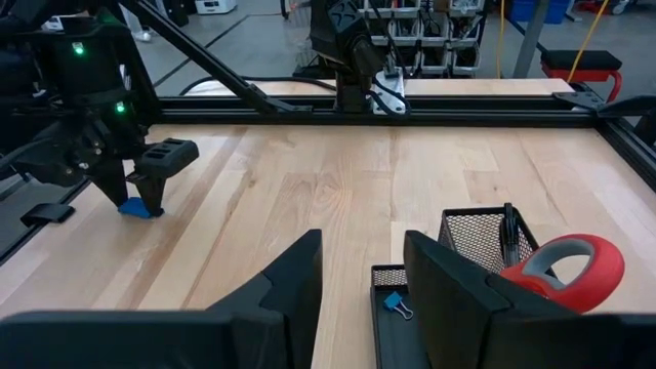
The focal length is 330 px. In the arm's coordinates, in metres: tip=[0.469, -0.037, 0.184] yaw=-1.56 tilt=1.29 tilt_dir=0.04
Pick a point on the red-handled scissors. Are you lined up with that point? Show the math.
Red-handled scissors: at (592, 286)
Spot straight below the gripper: below the image
Gap right in the image ≈ 0.084 m
Gap up in the image ≈ -0.003 m
Image right, in the arm's axes = (cos(yaw), sin(yaw)) = (cos(-1.56), sin(-1.56)) = (0.011, -1.000)
Image up, in the arm's axes = (-sin(yaw), cos(yaw)) = (1.000, 0.011)
Move = gap right × image right + gap up × image up = 0.084 × (0.011, -1.000) + (-0.003) × (1.000, 0.011) = (-0.002, -0.084) m
New position = tip + move = (0.469, -0.037) + (-0.002, -0.084) = (0.467, -0.121) m
Distance to move = √((-0.002)² + (-0.084)²) = 0.084 m
Lined up (within 0.02 m)? 0.084 ≥ 0.02, so no
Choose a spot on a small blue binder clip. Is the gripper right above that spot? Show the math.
Small blue binder clip: at (393, 301)
Spot straight below the gripper: below the image
Gap right in the image ≈ 0.033 m
Gap up in the image ≈ 0.096 m
Image right, in the arm's axes = (cos(yaw), sin(yaw)) = (cos(-1.56), sin(-1.56)) = (0.011, -1.000)
Image up, in the arm's axes = (-sin(yaw), cos(yaw)) = (1.000, 0.011)
Move = gap right × image right + gap up × image up = 0.033 × (0.011, -1.000) + 0.096 × (1.000, 0.011) = (0.096, -0.032) m
New position = tip + move = (0.469, -0.037) + (0.096, -0.032) = (0.565, -0.069) m
Distance to move = √(0.096² + (-0.032)²) = 0.101 m
Lined up (within 0.02 m)? 0.101 ≥ 0.02, so no
